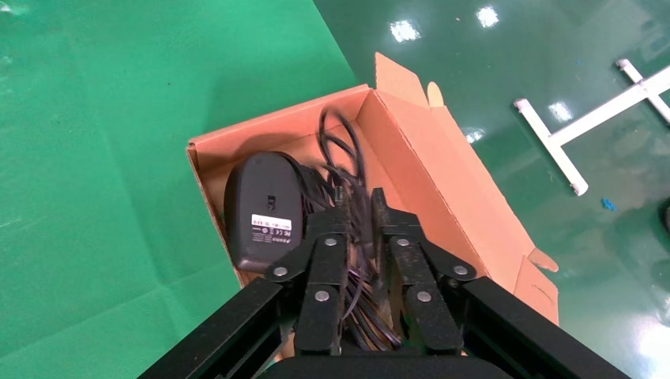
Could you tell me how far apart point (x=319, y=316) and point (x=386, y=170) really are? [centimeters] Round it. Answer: 28 cm
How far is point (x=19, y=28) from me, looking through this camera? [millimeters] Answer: Looks like 299 mm.
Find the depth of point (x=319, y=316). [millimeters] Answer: Maybe 82 mm.
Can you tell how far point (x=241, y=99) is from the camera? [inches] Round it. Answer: Close to 13 in.
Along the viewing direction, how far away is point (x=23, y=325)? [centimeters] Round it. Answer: Roughly 23 cm.
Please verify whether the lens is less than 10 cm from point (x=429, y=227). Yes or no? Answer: No.
